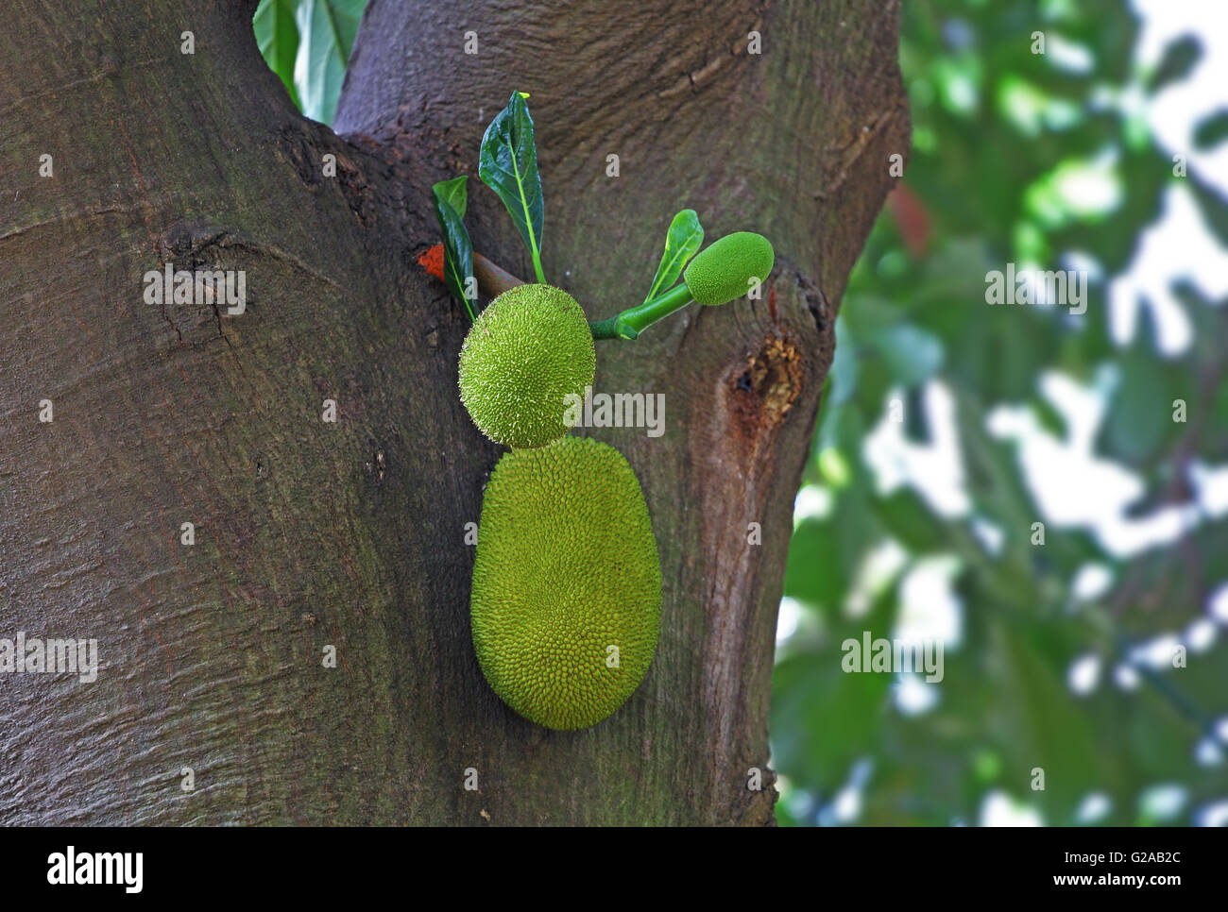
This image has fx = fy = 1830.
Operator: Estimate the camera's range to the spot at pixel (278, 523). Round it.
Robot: Its depth is about 124 cm.
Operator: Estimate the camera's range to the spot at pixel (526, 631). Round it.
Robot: Its depth is about 127 cm.
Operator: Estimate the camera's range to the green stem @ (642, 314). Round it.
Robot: Its depth is about 133 cm.
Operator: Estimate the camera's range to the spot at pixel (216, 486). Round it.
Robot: Its depth is about 123 cm.
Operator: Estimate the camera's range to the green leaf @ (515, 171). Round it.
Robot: Its depth is about 138 cm.
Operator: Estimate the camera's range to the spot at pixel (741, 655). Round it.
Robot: Its depth is about 142 cm.
